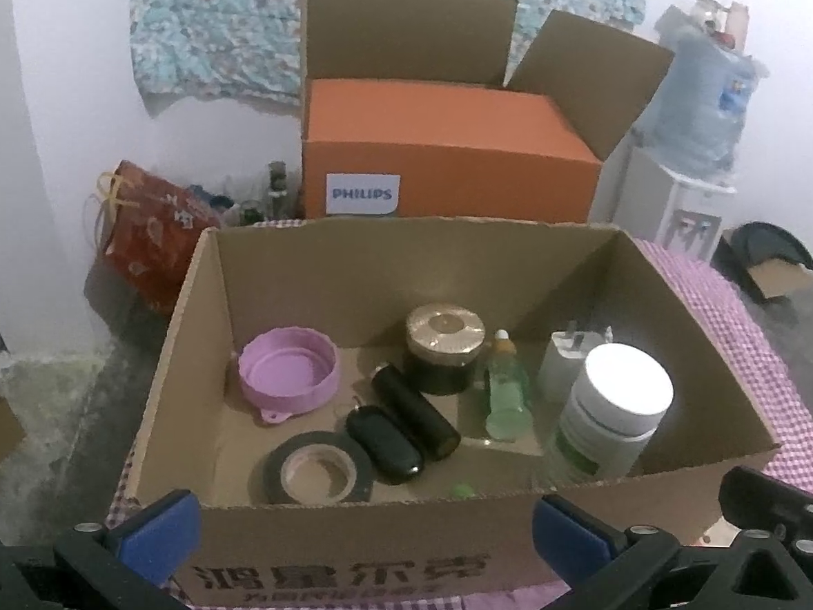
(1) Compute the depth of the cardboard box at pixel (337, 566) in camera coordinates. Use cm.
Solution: 22.6
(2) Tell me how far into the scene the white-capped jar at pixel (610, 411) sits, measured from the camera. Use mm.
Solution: 226
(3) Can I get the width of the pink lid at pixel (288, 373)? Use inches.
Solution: 2.9
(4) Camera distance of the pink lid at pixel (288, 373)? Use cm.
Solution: 36.4
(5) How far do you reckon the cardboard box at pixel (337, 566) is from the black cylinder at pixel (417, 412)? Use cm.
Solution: 13.1
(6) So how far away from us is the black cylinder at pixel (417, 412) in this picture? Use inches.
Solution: 13.1
